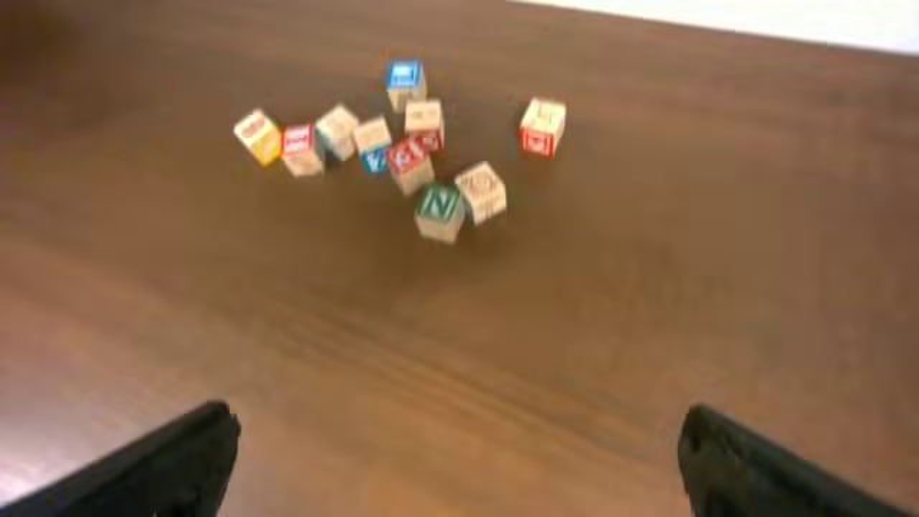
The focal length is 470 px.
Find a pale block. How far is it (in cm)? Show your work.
Pixel: (542, 128)
Edges: (535, 152), (548, 99)
Apparent size = sqrt((548 - 535)^2 + (152 - 99)^2) = 55 px
Real size: about 4.5 cm
Distance from the camera = focal length * real size / apparent size = 470 * 4.5 / 55 = 38.5 cm
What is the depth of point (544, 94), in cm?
44.3
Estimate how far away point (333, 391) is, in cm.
33.8
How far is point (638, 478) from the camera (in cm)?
28.9
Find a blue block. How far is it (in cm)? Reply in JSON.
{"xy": [405, 76], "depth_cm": 43.2}
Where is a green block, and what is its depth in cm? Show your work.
Pixel: (440, 208)
Edges: (432, 238), (447, 186)
Apparent size = sqrt((447 - 432)^2 + (238 - 186)^2) = 54 px
Real size: about 4.4 cm
Distance from the camera = focal length * real size / apparent size = 470 * 4.4 / 54 = 38.3 cm
